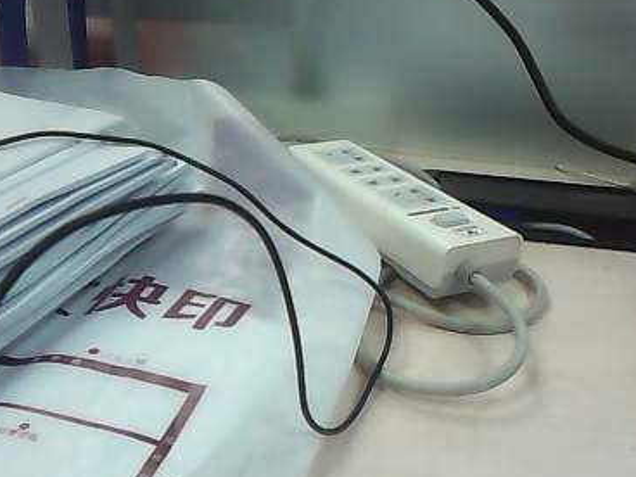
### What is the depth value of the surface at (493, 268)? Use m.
0.438 m

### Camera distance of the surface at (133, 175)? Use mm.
394 mm

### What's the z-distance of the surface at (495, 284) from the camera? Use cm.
44.4 cm

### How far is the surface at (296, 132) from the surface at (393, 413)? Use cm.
36.8 cm

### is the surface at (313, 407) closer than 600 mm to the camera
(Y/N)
Y

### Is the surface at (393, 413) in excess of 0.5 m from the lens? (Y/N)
N

